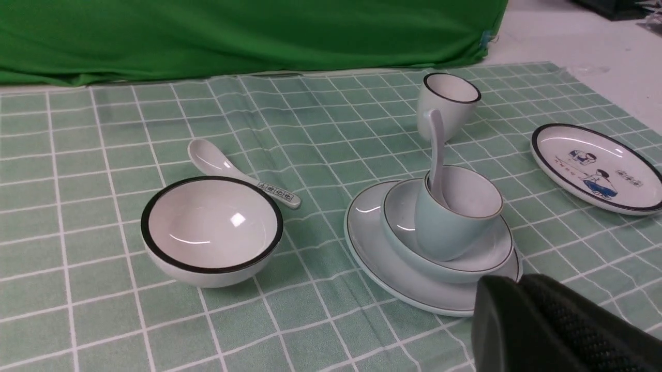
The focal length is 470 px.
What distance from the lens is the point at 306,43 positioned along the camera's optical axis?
709 mm

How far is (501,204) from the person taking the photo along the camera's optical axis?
421 millimetres

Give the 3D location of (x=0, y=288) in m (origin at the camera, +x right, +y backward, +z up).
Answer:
(-0.258, -0.363, -0.075)

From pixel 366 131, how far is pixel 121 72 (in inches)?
12.93

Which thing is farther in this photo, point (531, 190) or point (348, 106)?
point (348, 106)

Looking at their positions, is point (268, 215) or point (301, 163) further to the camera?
point (301, 163)

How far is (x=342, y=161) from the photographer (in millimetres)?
577

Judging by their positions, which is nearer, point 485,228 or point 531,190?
point 485,228

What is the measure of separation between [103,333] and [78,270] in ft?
0.220

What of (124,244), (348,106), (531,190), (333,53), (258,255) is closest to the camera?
(258,255)

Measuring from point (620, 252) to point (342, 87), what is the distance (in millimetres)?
432

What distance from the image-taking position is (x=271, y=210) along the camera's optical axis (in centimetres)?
41.4

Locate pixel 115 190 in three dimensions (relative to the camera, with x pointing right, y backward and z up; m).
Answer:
(-0.216, -0.466, 0.001)

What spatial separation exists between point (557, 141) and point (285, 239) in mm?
477

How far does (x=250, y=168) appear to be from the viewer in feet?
1.739

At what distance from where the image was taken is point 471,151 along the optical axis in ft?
2.144

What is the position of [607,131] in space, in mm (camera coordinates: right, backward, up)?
(462, -788, 101)

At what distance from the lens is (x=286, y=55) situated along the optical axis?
69.6 centimetres

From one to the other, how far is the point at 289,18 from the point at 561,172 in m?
0.438

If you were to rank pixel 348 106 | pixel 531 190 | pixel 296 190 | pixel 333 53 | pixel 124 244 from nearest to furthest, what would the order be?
pixel 124 244 < pixel 296 190 < pixel 531 190 < pixel 348 106 < pixel 333 53

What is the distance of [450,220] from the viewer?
405 millimetres

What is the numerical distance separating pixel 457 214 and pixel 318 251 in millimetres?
140

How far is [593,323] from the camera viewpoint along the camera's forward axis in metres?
0.089
